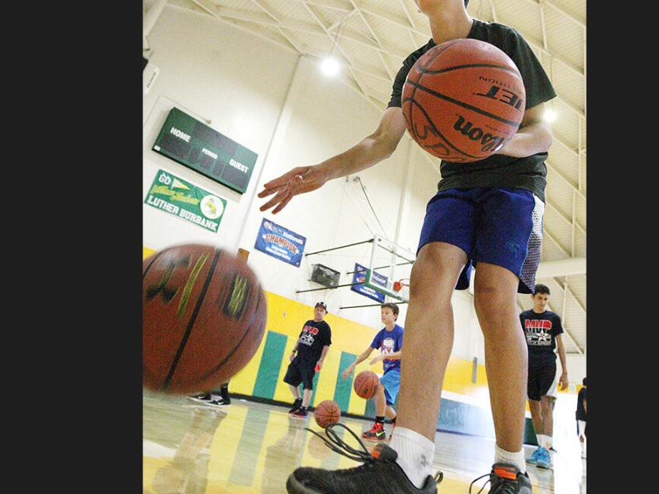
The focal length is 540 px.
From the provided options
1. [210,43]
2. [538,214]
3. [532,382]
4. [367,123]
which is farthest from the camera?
[367,123]

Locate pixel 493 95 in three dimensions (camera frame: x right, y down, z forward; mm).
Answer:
(350, -323, 1131)

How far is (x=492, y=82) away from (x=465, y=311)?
1300 centimetres

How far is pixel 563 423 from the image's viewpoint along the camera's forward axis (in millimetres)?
14050

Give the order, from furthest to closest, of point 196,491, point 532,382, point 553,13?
point 553,13 > point 532,382 > point 196,491

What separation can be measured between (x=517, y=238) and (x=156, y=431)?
4.59 feet

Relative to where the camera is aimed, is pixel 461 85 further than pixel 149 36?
No

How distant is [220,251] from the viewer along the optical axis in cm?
170

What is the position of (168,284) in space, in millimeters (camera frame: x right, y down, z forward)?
(-452, 106, 1569)

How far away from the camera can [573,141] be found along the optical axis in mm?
10180

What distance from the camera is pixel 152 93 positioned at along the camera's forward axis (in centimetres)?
866

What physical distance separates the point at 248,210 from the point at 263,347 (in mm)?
2307

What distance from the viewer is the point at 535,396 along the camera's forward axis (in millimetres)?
4237

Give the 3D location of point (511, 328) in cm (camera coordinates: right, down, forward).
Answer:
(44, 20, 129)

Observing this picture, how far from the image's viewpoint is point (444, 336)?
123 centimetres

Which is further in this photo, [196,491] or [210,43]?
[210,43]

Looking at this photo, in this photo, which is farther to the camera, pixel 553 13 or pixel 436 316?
pixel 553 13

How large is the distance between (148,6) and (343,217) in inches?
196

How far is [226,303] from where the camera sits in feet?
5.30

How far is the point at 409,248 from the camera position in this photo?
11.9m

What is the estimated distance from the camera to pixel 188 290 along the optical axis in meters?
1.58

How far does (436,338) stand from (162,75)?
8.74 m

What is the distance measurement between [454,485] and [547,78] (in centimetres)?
136
